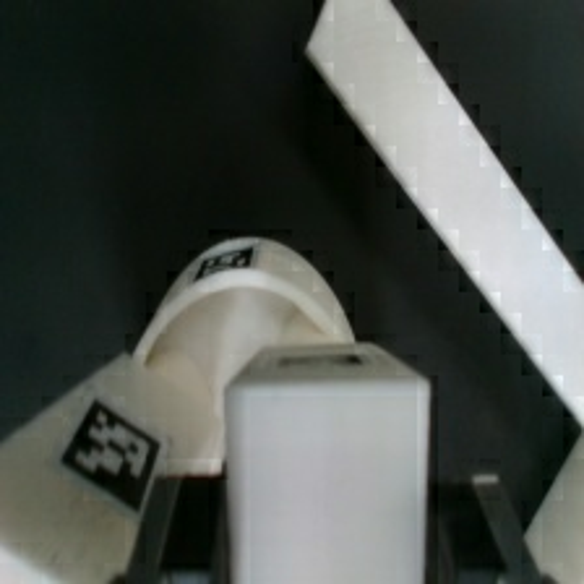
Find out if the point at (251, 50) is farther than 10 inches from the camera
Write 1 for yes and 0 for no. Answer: 0
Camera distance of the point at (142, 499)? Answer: approx. 4.0 inches
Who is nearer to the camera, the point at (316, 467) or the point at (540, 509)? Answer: the point at (316, 467)
